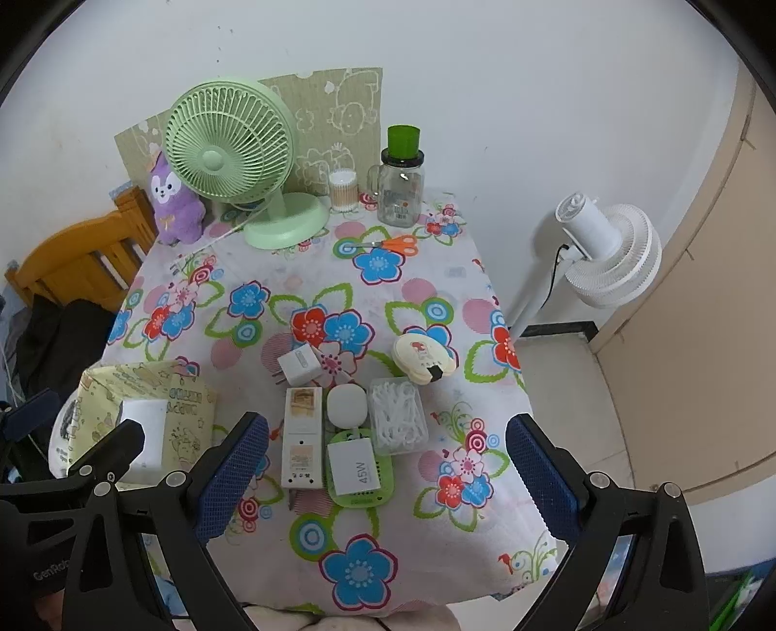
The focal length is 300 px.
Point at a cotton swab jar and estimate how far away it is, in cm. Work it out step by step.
Location: (400, 430)
Edges: (370, 418), (423, 412)
Span in the image = √((423 − 370)² + (418 − 412)²) = 53 px
Actual span ≈ 6.0 cm
Distance = focal length × actual span ÷ span in the image = 300 × 6.0 ÷ 53 = 34.0 cm
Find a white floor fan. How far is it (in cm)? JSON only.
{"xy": [612, 259], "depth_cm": 52.5}
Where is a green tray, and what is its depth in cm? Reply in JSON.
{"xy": [367, 498], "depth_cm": 28.8}
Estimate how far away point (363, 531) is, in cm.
27.2
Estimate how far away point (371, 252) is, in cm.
50.3
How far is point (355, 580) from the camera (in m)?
0.24
